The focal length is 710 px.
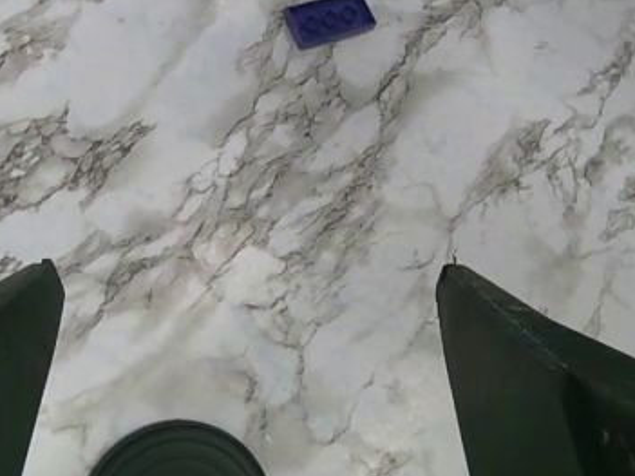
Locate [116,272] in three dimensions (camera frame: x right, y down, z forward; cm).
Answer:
(-12.4, 2.1, 43.3)

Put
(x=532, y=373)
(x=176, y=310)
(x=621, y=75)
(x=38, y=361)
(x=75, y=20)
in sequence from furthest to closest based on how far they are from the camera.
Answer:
(x=621, y=75) → (x=75, y=20) → (x=176, y=310) → (x=38, y=361) → (x=532, y=373)

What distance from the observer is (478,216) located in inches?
20.50

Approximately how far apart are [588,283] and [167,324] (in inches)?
12.15

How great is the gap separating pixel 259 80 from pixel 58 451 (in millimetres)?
273

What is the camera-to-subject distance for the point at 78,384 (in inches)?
16.12

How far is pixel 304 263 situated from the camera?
47.1cm

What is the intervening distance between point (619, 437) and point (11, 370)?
97mm

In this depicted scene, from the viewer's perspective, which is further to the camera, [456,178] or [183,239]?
[456,178]

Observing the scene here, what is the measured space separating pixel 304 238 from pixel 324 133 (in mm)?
80

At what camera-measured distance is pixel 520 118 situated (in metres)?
0.556

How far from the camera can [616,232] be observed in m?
0.554

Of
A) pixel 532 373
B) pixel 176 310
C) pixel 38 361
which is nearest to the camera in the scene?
pixel 532 373

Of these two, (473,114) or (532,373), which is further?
(473,114)

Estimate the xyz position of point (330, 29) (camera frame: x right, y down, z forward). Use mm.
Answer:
(9, -154, 518)

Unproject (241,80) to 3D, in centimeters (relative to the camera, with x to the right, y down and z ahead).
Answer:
(-5.4, -11.1, 49.3)

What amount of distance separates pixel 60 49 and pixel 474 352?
414 millimetres

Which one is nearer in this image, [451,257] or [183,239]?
[183,239]

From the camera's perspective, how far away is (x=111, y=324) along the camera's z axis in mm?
424

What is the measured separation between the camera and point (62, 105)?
44.9 centimetres

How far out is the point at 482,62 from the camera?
0.560m

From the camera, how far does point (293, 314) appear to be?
460mm

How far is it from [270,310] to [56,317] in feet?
1.014
